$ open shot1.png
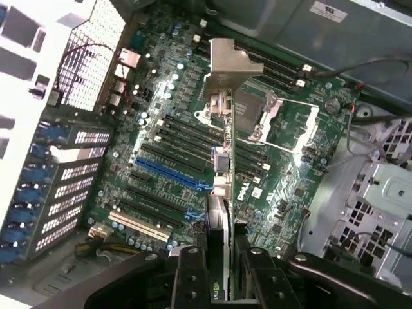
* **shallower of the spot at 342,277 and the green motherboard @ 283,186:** The spot at 342,277
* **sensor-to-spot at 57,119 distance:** 0.231m
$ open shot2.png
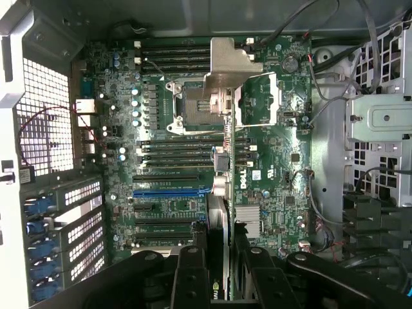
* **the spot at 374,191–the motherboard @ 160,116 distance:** 0.286m
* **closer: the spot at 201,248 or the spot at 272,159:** The spot at 201,248
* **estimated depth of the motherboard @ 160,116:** 0.341m
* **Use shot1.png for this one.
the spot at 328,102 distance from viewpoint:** 0.331m
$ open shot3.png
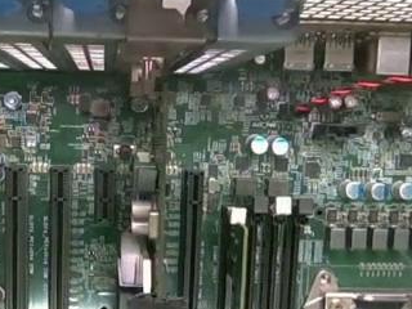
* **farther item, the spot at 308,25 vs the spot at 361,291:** The spot at 361,291
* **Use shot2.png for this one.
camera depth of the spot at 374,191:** 0.307m
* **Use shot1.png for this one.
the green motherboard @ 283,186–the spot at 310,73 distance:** 0.152m
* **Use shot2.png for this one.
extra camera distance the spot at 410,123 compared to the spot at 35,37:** 0.036m
